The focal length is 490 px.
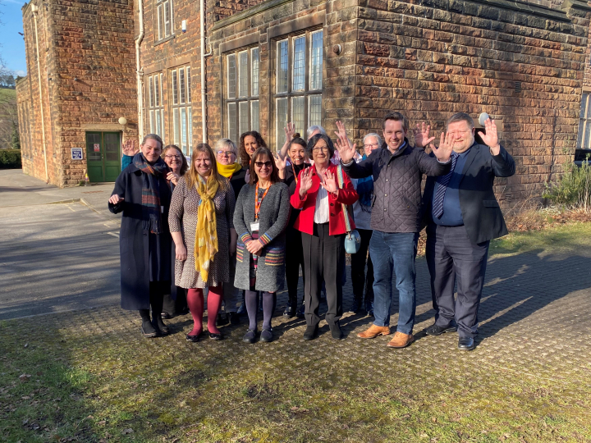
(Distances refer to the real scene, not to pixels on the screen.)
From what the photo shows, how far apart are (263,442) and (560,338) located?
3.05 m

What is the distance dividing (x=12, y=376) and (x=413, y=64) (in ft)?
23.9

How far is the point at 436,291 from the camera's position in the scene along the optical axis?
15.4ft

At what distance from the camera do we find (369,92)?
7979mm

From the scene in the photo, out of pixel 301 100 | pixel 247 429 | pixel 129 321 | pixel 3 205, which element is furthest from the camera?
pixel 3 205

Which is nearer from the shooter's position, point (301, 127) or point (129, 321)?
point (129, 321)

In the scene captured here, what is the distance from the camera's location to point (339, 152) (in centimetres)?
420

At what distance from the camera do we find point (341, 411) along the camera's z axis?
326cm

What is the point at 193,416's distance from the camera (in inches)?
126

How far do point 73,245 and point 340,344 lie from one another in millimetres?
6252

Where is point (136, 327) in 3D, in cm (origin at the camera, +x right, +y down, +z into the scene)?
(-155, 104, 484)

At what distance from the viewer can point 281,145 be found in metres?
10.1

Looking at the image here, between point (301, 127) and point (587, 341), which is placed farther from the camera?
point (301, 127)

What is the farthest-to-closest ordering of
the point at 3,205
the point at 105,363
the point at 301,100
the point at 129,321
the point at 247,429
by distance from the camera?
the point at 3,205, the point at 301,100, the point at 129,321, the point at 105,363, the point at 247,429

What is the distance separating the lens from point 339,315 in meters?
4.58

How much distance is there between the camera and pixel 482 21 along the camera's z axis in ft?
29.8

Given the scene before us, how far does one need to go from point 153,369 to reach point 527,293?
4.36 m

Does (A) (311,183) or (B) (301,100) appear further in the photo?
(B) (301,100)

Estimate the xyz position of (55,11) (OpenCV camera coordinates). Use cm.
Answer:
(-841, -735, 1746)

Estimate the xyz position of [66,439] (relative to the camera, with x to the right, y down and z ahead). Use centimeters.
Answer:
(-136, 130, 296)

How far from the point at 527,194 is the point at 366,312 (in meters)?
7.01

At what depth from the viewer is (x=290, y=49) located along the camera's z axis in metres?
9.46

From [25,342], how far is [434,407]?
11.5 ft
